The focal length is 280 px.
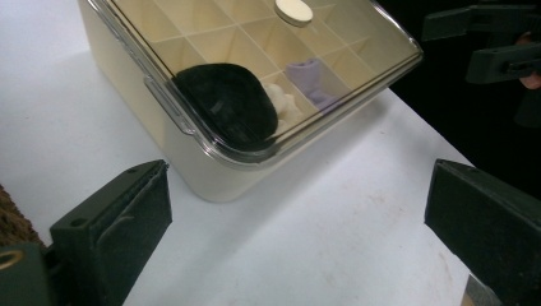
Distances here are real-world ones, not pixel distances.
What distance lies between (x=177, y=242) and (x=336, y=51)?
24.5 cm

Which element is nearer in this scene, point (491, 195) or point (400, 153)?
point (491, 195)

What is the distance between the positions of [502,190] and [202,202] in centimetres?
18.0

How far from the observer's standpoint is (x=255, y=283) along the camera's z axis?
194 mm

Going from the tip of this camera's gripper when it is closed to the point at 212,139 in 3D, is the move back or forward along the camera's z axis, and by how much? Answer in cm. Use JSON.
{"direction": "forward", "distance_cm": 3.3}

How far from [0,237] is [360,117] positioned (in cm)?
32.1

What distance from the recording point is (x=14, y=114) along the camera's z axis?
7.44 inches

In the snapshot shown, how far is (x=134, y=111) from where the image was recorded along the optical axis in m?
0.219

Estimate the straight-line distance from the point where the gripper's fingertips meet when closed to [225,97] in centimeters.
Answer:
8.4

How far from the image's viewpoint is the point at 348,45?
31.7 cm

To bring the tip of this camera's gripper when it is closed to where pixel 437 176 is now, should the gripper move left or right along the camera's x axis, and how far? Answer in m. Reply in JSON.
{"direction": "right", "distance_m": 0.041}

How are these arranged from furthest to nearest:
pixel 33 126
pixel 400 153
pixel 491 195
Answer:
pixel 400 153, pixel 33 126, pixel 491 195

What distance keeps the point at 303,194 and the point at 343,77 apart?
156mm

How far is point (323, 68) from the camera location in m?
0.280

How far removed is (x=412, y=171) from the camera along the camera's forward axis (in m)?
0.323

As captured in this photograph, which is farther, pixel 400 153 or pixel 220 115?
pixel 400 153

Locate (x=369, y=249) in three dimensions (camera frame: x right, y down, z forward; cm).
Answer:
(8.7, 8.6, 24.5)

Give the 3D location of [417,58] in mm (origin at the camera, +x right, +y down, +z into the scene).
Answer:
(155, -100, 290)

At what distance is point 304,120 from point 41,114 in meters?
0.186

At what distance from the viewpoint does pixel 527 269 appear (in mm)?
60

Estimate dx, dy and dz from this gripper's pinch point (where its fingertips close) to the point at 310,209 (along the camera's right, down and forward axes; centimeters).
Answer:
(2.5, 4.2, 12.8)

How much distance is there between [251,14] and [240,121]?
0.627 feet

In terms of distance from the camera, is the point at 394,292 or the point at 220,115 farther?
the point at 394,292

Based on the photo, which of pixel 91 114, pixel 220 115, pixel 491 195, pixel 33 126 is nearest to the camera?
pixel 491 195

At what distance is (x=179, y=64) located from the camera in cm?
23.7

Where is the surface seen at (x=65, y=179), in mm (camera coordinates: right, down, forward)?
(-135, 17, 181)

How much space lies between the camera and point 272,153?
0.155 metres
